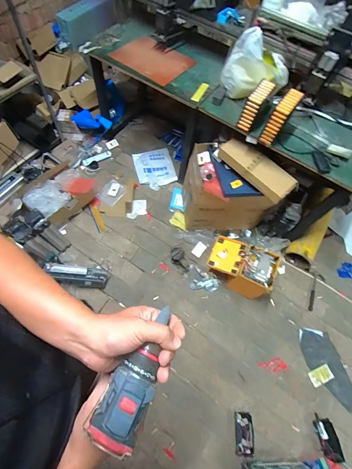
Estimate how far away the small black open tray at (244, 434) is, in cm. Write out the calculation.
Edge pixels: (243, 411), (245, 457)
Real size ≈ 21.4 cm
Size in the image = √((245 - 243)² + (457 - 411)²) = 46 px
Focal length ≈ 260 px
Distance = focal length × real size / size in the image = 260 × 21.4 / 46 = 121.0 cm
